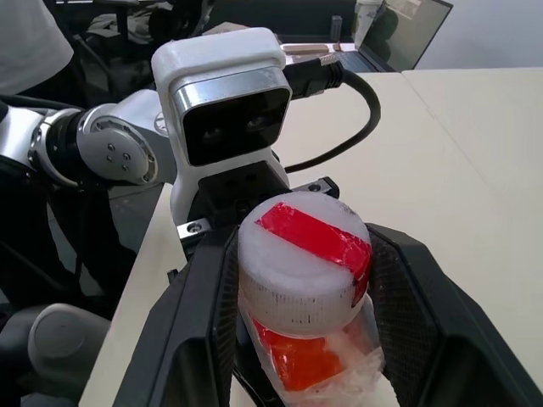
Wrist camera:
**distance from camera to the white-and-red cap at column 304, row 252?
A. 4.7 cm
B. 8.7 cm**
B.

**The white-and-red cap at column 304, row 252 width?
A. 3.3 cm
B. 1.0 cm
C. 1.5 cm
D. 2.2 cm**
A.

